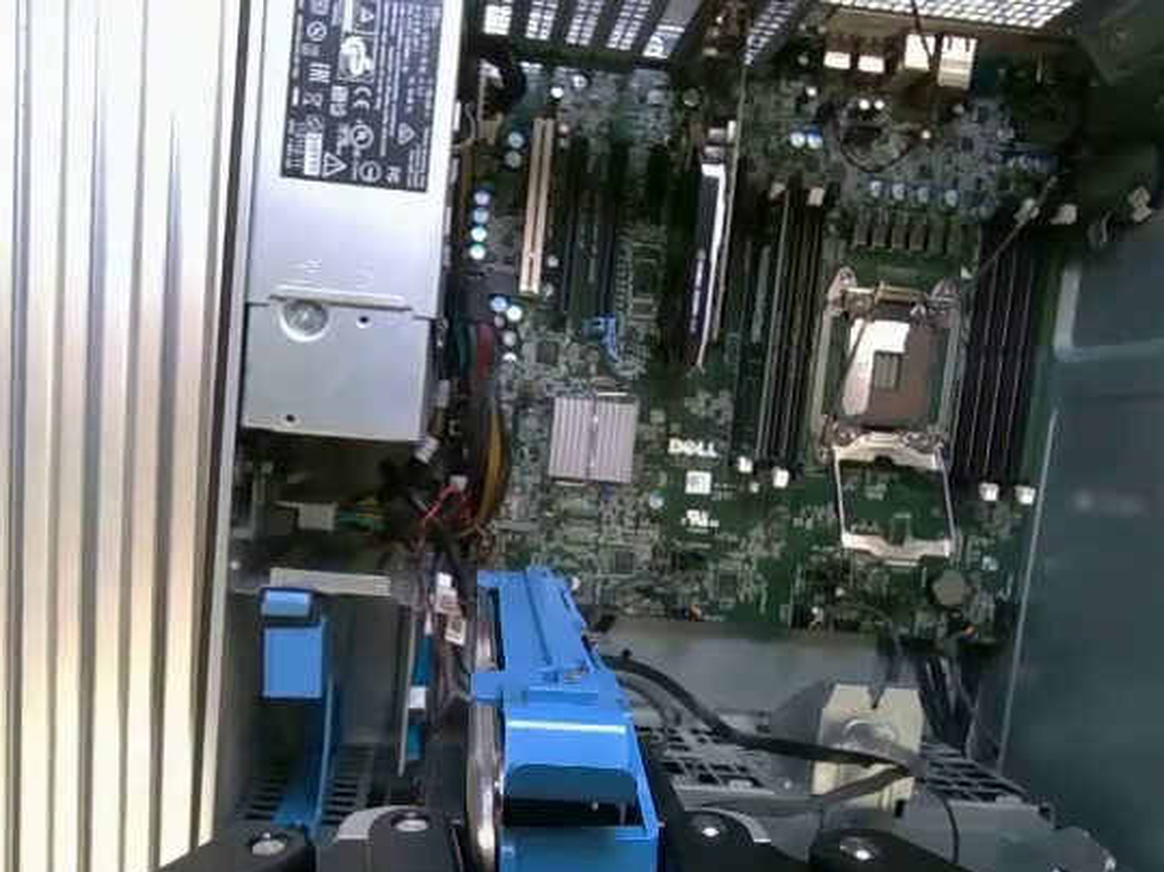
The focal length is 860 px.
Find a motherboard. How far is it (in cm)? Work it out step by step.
Position in the image: (767, 290)
Endpoints: (736, 622), (771, 70)
Apparent span = sqrt((771 - 736)**2 + (622 - 70)**2) = 553 px
True span ~ 28.9 cm
Distance = focal length * true span / apparent span = 860 * 28.9 / 553 = 44.9 cm
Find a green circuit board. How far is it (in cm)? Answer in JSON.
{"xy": [700, 538], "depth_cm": 46.1}
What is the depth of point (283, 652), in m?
0.32
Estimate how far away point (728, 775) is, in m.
0.40
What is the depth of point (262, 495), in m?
0.34
